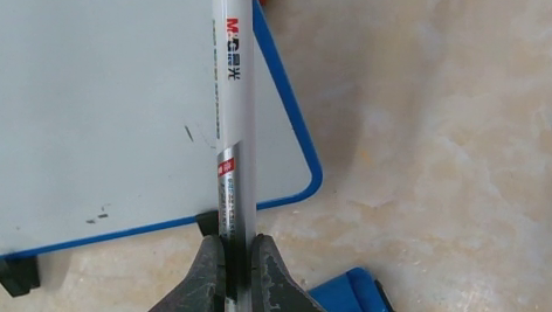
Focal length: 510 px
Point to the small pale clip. I don't see any small pale clip in this image.
